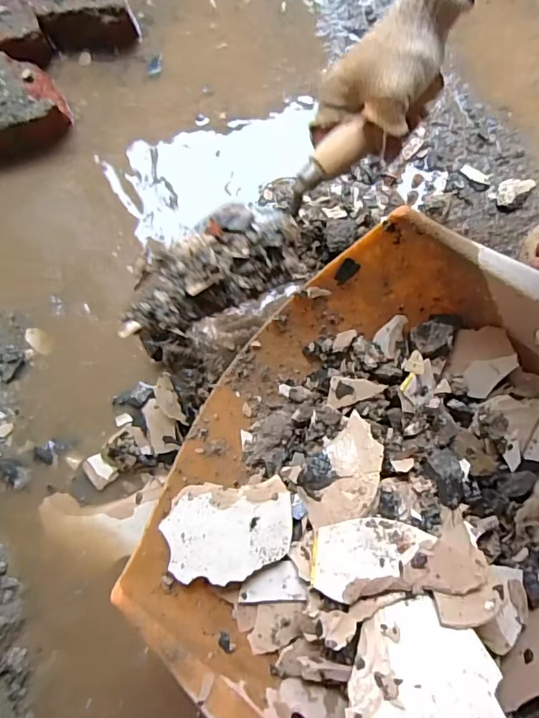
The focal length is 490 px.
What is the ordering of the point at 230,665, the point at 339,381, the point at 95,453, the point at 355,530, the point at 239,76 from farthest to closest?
the point at 239,76
the point at 95,453
the point at 339,381
the point at 355,530
the point at 230,665

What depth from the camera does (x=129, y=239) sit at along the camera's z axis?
57.6cm

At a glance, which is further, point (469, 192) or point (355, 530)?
point (469, 192)

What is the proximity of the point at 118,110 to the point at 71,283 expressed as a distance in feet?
0.751

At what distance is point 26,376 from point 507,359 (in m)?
0.479

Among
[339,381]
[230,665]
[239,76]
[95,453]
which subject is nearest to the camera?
[230,665]

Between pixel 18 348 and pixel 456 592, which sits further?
pixel 18 348

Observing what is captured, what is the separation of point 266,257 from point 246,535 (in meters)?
0.216

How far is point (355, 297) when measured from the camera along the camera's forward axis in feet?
1.282

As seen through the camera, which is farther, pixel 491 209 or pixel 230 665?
pixel 491 209

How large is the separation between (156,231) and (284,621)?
42.8cm

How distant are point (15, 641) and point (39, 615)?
0.096 ft

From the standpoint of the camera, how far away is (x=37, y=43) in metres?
0.593

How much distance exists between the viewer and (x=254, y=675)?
1.112 feet

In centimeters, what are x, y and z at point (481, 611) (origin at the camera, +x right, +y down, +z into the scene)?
(15.1, 17.8, 35.1)

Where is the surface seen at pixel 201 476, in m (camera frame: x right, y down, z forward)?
(-0.050, 0.086, 0.367)

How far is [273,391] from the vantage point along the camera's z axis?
410mm

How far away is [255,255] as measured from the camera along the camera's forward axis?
0.403 meters

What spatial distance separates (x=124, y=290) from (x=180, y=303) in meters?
0.190

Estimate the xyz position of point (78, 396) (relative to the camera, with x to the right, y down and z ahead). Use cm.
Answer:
(-20.4, 3.9, 53.5)

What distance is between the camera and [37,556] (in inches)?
19.67

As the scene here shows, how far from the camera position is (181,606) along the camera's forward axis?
0.329 meters

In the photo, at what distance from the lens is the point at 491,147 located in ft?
1.876
